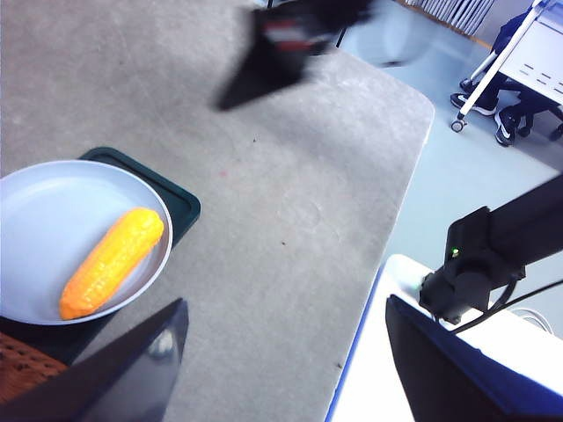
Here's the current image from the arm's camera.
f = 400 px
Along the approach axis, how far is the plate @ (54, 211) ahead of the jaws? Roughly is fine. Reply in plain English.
Estimated 32 cm.
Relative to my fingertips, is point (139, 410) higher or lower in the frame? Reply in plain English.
In the frame, point (139, 410) appears lower than the fingertips.
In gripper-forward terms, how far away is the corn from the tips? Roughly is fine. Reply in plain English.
Looks like 25 cm.
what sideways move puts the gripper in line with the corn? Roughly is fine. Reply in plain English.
For the corn: 18 cm left.
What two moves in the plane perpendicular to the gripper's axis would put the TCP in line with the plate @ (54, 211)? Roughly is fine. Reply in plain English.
You'd move 27 cm left and 9 cm down.
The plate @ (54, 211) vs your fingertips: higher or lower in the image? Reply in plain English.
The plate @ (54, 211) is higher in the image.
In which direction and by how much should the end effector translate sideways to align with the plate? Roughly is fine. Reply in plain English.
It comes to 27 cm left.
